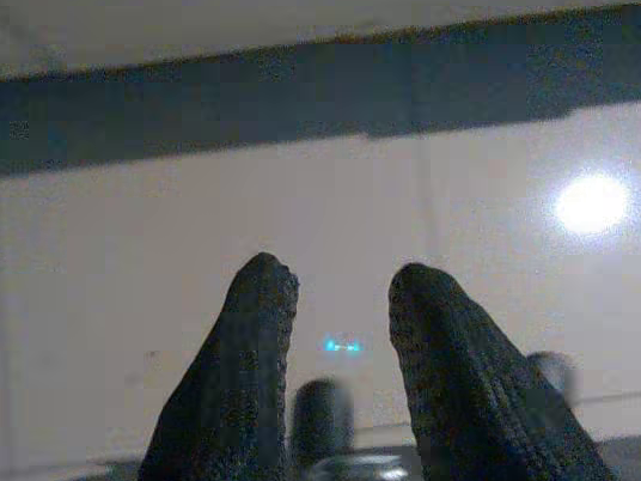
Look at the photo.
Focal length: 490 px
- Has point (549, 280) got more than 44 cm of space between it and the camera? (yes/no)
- Yes.
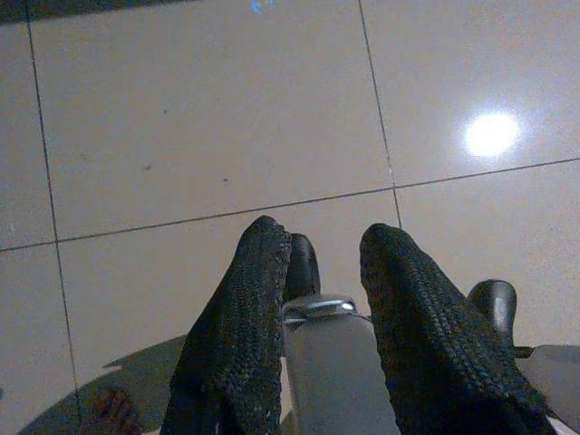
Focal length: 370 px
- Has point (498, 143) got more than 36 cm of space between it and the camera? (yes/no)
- Yes.
